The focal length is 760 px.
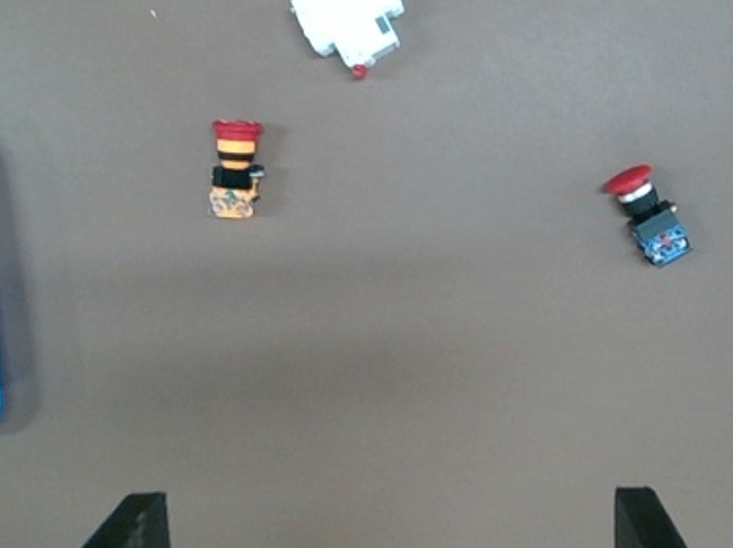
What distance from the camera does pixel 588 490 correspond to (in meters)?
0.65

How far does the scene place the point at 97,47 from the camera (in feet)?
2.09

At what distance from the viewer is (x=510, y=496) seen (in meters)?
0.66

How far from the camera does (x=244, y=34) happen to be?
2.034 ft

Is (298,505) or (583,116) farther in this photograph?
(298,505)

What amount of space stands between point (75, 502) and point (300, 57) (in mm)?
439

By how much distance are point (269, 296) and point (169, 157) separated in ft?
0.47

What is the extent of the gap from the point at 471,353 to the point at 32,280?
380mm

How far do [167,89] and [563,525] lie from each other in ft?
1.65

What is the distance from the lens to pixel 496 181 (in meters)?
0.62

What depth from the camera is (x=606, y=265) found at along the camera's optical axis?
0.62 metres

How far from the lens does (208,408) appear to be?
0.68 meters

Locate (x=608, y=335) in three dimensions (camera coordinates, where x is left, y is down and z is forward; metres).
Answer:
(-0.204, 0.052, 0.627)

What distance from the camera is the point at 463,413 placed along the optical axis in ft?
2.14

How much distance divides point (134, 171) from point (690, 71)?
18.35 inches

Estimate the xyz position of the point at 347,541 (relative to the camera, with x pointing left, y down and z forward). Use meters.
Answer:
(0.015, 0.235, 0.686)

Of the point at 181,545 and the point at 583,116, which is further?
the point at 181,545

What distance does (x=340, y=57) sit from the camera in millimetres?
614

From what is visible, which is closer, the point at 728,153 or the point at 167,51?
the point at 728,153

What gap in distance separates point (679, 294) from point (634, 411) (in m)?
0.11

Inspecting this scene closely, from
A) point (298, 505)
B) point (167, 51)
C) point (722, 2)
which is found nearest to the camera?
point (722, 2)

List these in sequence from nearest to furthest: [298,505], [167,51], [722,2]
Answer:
[722,2], [167,51], [298,505]

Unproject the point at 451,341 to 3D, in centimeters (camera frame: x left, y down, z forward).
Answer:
(-7.3, 5.7, 64.3)
